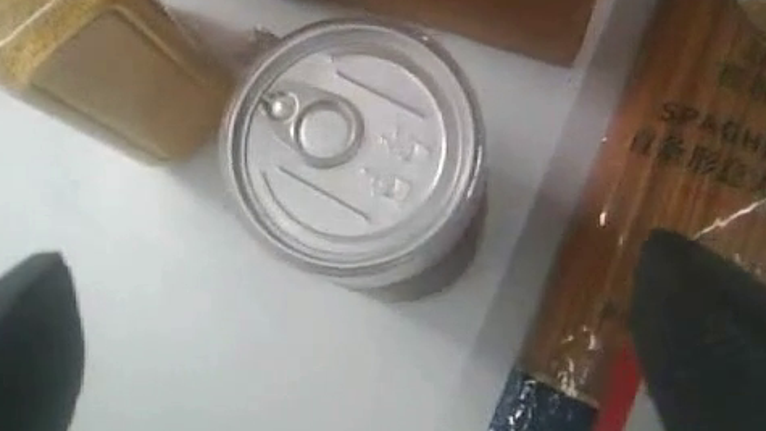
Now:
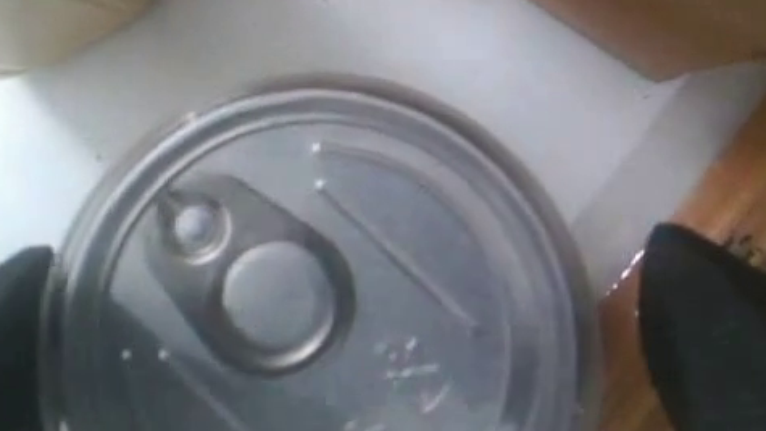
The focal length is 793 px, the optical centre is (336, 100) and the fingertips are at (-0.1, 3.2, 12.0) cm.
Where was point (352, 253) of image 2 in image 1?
[358, 100]
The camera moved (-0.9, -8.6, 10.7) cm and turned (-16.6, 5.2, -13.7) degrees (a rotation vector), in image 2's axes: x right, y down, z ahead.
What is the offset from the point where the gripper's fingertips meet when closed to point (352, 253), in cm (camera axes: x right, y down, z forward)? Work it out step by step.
Match in image 1: (358, 100)
Lens distortion: small
Corrected for the turn = (358, 100) rotated by (16.6, -5.2, 13.7) degrees = (313, -138)
Shift in y = -138 − 253 = -391 px
Pixels from centre = -138 − 100 = -238 px
Depth = (focal length × move down − pixels from centre × move ahead) ÷ shift = (793 × (-8.6) − (-238) × 10.7) ÷ (-391) = (-6819.8 − (-2546.6)) ÷ (-391) = -4273.2 ÷ (-391) = 10.9 cm
Right of the camera = (x − centre x) × depth ÷ focal length = (352 − 336) × 10.9 ÷ 793 = 0.2 cm
Down from the camera = (y − centre y) × depth ÷ focal length = (253 − 100) × 10.9 ÷ 793 = 2.1 cm
From the fingertips = (right, down, depth) − fingertips = (0.2, 2.1, 10.9) − (-0.1, 3.2, 12.0) = (0.3, -1.1, -1.1) cm
Would the fingertips close on that exact spot? maybe
